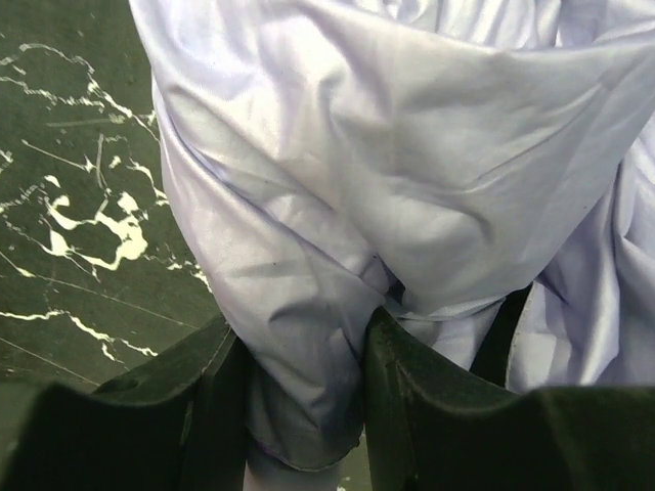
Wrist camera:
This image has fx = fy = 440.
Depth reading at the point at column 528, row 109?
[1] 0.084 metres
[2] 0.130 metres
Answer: [1] 0.084 metres
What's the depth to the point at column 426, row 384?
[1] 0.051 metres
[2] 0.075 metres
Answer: [2] 0.075 metres
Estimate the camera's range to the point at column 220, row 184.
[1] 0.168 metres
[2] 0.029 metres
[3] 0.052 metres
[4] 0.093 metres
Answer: [4] 0.093 metres
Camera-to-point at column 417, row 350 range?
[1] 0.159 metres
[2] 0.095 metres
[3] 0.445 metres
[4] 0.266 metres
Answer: [2] 0.095 metres
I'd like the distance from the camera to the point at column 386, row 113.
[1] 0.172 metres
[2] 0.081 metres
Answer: [2] 0.081 metres
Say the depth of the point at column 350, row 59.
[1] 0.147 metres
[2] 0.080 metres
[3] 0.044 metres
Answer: [2] 0.080 metres
